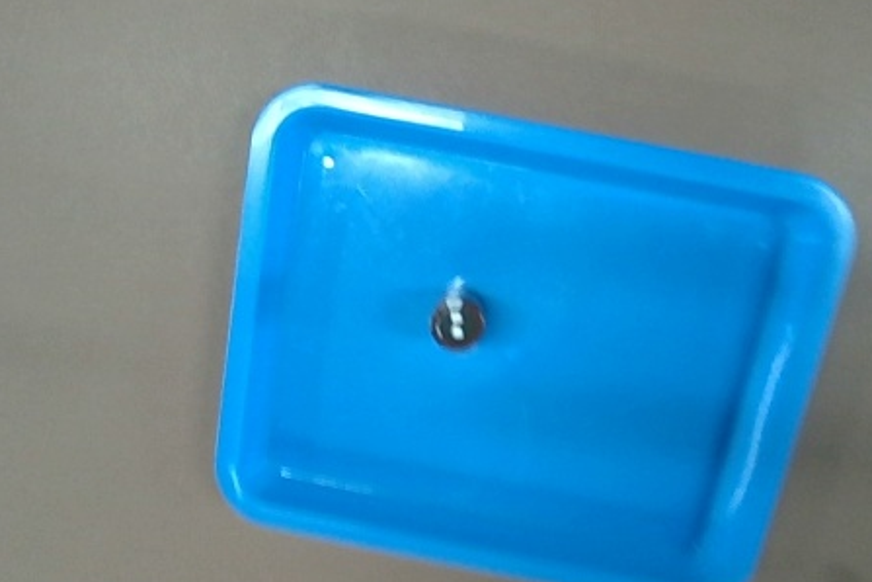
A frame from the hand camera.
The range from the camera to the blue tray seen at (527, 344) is 46 cm.
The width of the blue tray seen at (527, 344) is 33 cm.
